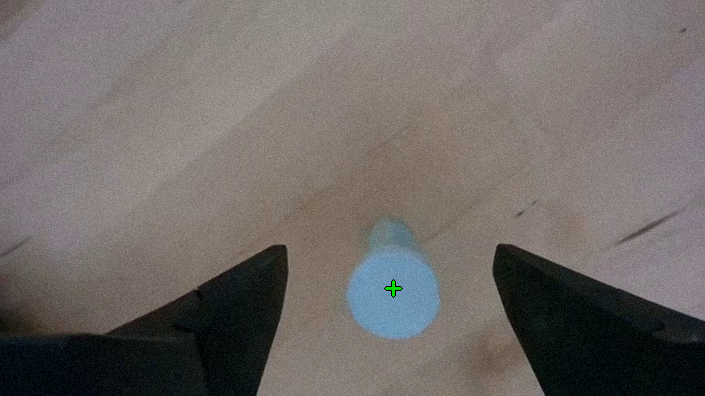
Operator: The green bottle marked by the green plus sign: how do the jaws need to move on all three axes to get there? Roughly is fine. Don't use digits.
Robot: Zero centimetres right / zero centimetres down / one centimetre back.
